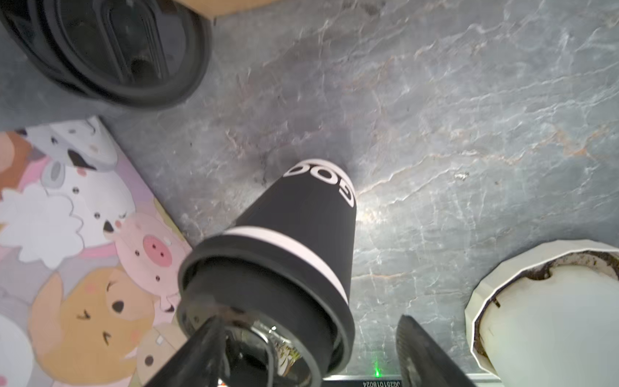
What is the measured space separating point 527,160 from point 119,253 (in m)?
0.317

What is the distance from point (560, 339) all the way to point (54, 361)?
1.077 feet

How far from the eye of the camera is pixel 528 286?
0.228 metres

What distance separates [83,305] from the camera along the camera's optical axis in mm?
141

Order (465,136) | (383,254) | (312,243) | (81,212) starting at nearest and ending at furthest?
(312,243) < (81,212) < (465,136) < (383,254)

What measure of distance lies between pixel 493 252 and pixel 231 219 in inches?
9.75

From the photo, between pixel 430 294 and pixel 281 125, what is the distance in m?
0.215

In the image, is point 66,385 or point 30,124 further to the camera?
point 30,124

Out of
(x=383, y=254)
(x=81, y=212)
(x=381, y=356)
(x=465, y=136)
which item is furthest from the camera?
(x=381, y=356)

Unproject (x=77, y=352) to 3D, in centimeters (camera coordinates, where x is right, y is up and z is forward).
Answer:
(-12.6, -8.0, 13.2)

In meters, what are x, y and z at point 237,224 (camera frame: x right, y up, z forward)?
(-0.032, -0.013, 0.109)

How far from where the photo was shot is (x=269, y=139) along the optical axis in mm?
201

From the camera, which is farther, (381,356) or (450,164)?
(381,356)

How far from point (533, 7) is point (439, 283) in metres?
0.217

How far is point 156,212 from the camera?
21.4cm

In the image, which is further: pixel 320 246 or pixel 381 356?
pixel 381 356

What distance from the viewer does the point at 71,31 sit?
0.133m

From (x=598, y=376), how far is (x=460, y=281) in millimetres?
98

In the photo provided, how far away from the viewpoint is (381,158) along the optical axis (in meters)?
0.204

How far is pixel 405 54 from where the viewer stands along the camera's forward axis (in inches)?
6.93

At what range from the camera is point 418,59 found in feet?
0.580

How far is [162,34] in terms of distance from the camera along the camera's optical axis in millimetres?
145

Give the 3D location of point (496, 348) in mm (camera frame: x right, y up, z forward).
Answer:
(177, -137, 235)
